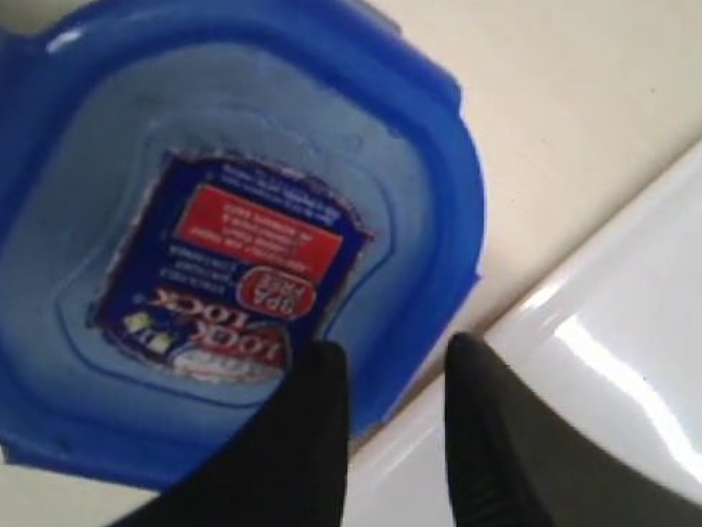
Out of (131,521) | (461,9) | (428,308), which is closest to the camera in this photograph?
(131,521)

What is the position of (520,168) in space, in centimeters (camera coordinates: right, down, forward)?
(6.5, -3.7, 27.1)

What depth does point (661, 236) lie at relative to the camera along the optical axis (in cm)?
27.0

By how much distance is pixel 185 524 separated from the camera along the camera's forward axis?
6.5 centimetres

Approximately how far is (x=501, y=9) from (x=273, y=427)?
222 mm

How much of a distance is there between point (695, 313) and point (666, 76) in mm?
92

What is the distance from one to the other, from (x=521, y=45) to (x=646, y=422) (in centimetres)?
15.4

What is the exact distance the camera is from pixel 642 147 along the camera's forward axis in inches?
10.58

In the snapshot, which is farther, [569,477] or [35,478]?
[35,478]

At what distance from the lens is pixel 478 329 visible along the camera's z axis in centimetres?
27.8

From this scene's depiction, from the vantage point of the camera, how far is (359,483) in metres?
0.282

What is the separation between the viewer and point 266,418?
3.53 inches

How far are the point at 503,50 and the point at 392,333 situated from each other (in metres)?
0.162

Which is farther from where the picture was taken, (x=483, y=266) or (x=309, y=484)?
(x=483, y=266)

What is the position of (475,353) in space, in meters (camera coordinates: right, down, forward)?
(0.019, 0.014, 0.108)

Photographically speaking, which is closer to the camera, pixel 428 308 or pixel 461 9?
pixel 428 308

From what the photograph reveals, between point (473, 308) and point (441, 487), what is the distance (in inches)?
2.84

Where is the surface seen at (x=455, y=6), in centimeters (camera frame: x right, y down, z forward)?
(4.0, -9.8, 26.4)

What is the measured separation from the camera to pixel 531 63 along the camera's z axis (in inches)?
10.48

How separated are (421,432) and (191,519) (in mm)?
223

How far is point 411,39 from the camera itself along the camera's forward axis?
10.46 inches

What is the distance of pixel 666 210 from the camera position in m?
0.268

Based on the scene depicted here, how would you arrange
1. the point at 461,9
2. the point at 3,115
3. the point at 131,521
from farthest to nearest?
the point at 461,9 → the point at 3,115 → the point at 131,521
